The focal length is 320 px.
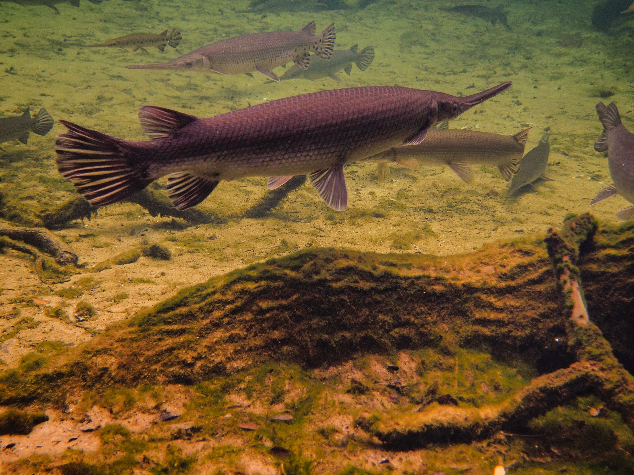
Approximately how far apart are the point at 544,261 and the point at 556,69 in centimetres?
1643

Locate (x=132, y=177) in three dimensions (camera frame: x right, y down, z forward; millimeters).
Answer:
(-1350, -441, 2322)

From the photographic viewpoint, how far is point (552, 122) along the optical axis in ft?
33.6

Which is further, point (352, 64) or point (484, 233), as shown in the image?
point (352, 64)

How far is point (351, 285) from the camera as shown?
284 cm

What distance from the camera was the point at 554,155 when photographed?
859 centimetres

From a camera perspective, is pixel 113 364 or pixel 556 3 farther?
pixel 556 3

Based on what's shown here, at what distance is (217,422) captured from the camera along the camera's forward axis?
212 centimetres

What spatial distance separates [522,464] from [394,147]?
3921mm

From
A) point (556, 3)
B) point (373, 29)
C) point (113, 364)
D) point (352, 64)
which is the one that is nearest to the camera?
point (113, 364)

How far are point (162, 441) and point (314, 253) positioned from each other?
5.79 feet

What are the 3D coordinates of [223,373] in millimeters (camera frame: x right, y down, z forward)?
(-715, 1038, 2414)

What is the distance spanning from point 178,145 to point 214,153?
266 mm

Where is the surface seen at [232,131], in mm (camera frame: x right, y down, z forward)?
(-675, -848, 2531)

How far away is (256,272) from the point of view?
2768 millimetres

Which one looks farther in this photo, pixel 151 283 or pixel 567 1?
pixel 567 1

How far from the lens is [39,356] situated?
6.79 feet

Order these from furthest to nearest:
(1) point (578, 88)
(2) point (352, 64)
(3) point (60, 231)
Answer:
(2) point (352, 64) > (1) point (578, 88) > (3) point (60, 231)

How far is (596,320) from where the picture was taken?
319cm

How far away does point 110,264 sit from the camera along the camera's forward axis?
151 inches

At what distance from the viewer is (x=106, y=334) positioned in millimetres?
2316

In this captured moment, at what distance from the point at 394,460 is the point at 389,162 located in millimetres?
4482

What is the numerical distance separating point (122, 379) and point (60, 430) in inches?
15.8
